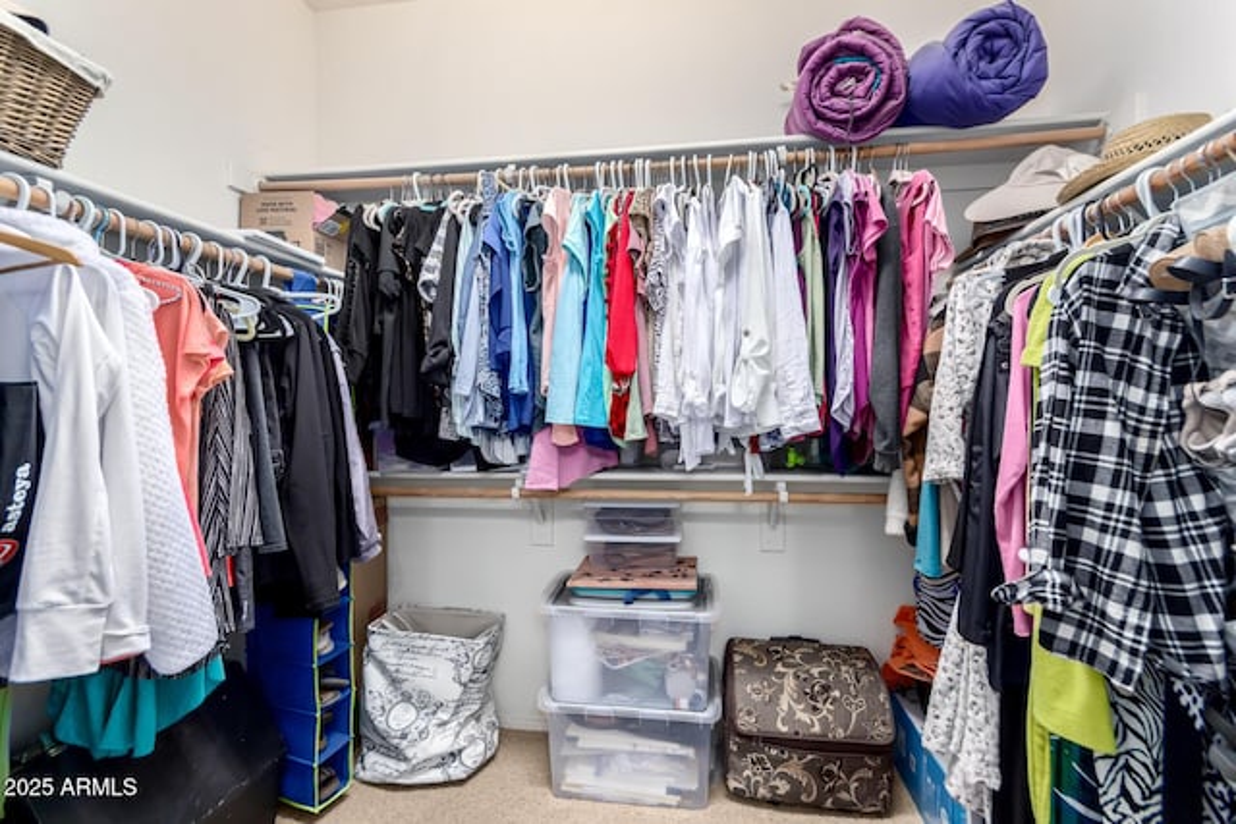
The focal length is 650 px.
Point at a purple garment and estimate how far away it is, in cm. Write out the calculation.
Location: (831, 278)
Edge pixels: (833, 193), (839, 473)
Apparent size = sqrt((839 - 833)^2 + (473 - 193)^2) = 280 px
Real size: about 68.9 cm
Depth = focal length * real size / apparent size = 650 * 68.9 / 280 = 159.9 cm
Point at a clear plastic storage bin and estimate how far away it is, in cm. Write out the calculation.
Location: (630, 753)
Edge pixels: (549, 745), (711, 761)
Apparent size = sqrt((711 - 549)^2 + (761 - 745)^2) = 163 px
Real size: about 43.3 cm
Depth = focal length * real size / apparent size = 650 * 43.3 / 163 = 172.7 cm
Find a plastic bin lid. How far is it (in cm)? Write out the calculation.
Location: (634, 711)
Edge pixels: (537, 705), (719, 713)
Apparent size = sqrt((719 - 537)^2 + (713 - 705)^2) = 182 px
Real size: about 46.9 cm
Depth = focal length * real size / apparent size = 650 * 46.9 / 182 = 167.5 cm
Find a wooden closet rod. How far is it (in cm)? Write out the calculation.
Location: (705, 164)
Edge pixels: (259, 188), (1105, 130)
Apparent size = sqrt((1105 - 259)^2 + (188 - 130)^2) = 848 px
Real size: about 219.6 cm
Depth = focal length * real size / apparent size = 650 * 219.6 / 848 = 168.3 cm
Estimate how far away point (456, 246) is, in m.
1.717
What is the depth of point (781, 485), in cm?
176.4
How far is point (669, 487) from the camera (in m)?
1.927
